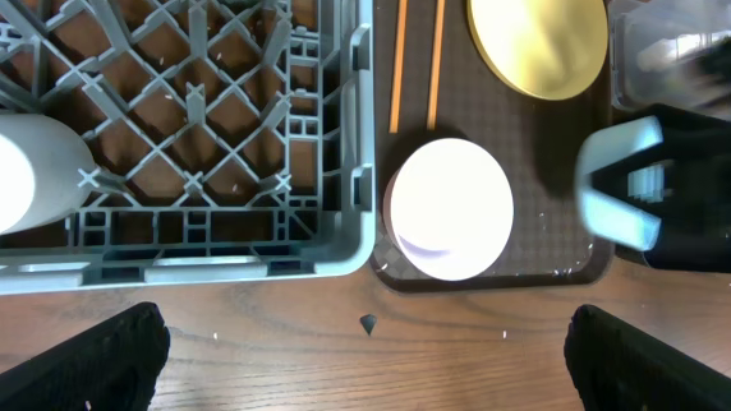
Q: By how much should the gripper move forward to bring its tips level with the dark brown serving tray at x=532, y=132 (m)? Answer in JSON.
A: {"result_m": 0.352}
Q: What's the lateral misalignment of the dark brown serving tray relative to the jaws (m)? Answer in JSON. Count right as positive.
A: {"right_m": 0.183}
